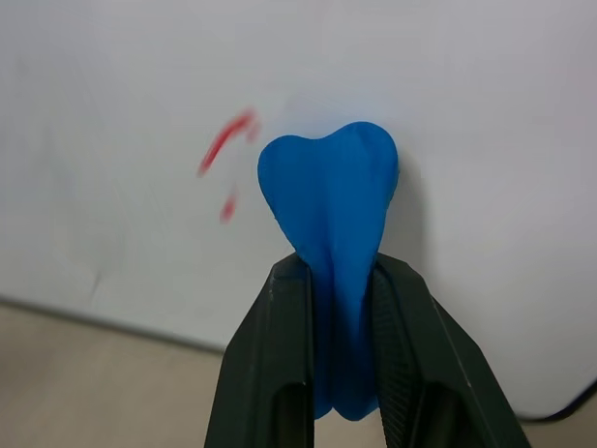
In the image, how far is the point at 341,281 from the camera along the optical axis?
0.09 metres

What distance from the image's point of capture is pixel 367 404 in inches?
3.41

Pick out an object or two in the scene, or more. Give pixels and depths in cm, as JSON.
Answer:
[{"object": "blue eraser", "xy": [330, 200], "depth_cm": 8.8}, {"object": "drawings", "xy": [219, 144], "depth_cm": 10.4}]

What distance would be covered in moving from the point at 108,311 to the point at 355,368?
0.364 feet

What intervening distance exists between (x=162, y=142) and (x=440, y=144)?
0.242ft

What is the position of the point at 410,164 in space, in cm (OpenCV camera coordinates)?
(2.9, -1.6, 9.9)

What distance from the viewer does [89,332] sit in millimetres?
156

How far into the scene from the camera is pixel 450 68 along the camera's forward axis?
85mm

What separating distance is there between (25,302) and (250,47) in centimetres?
14.3

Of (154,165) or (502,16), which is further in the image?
(154,165)

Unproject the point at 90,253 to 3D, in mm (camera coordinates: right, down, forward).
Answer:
(-73, 11, 132)

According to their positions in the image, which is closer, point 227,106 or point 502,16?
point 502,16

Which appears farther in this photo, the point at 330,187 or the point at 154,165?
the point at 154,165

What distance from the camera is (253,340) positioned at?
6.5 centimetres

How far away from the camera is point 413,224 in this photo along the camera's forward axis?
107 millimetres

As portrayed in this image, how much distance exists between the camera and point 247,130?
10.1 cm

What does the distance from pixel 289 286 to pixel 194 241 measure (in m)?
0.06

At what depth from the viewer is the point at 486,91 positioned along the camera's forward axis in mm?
86
